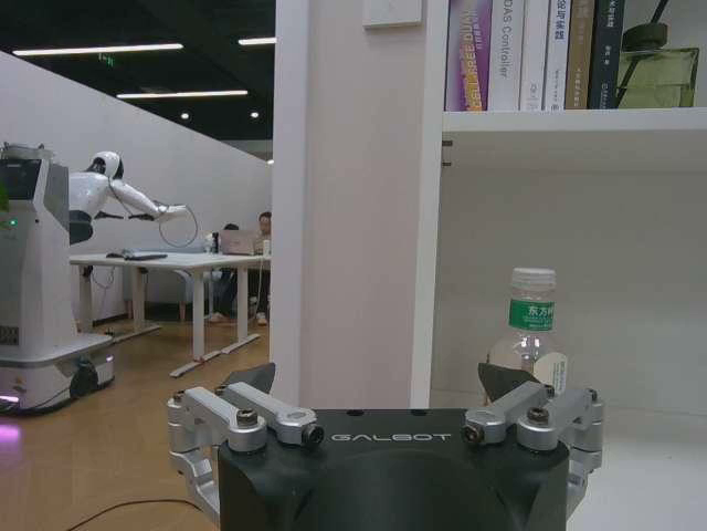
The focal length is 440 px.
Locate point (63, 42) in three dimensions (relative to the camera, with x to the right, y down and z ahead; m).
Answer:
(-4.013, -3.149, 6.031)

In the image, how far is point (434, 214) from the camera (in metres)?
0.403

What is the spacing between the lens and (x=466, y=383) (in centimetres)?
64.4

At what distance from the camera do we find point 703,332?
57.9cm

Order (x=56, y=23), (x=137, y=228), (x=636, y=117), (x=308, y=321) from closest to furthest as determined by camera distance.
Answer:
(x=636, y=117), (x=308, y=321), (x=137, y=228), (x=56, y=23)

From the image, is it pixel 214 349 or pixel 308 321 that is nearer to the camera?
pixel 308 321

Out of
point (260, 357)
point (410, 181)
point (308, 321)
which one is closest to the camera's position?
point (410, 181)

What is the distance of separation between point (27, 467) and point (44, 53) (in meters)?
6.604

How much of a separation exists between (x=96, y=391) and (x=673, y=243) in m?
2.800

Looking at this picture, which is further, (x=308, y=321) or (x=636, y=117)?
(x=308, y=321)

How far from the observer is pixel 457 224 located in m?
0.629

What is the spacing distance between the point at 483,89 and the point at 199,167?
5.376m

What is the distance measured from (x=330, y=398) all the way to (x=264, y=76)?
6.489 meters

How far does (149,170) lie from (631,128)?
4.889m

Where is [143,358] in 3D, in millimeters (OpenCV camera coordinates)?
(-1492, 638, 3092)

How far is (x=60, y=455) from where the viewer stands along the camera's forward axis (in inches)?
71.21

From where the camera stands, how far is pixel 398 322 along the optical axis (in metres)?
0.676

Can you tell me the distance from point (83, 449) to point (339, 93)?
6.417 ft

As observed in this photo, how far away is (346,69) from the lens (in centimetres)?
66.0

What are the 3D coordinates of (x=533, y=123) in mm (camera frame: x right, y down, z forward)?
(159, -128, 380)

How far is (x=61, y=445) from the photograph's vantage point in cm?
188.9

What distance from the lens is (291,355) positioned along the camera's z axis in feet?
2.301

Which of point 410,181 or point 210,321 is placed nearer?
point 410,181
